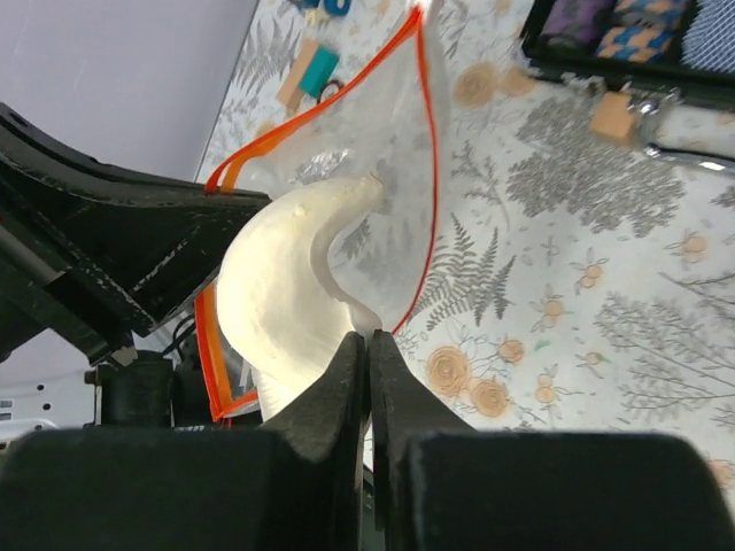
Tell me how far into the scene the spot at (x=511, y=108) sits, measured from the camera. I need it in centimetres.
39.2 centimetres

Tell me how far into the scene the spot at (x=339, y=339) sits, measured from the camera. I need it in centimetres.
15.1 centimetres

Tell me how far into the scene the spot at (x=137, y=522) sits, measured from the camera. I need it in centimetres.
3.0 centimetres

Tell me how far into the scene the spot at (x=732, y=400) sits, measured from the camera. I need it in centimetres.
27.7 centimetres

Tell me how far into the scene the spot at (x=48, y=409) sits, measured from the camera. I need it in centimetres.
43.4 centimetres

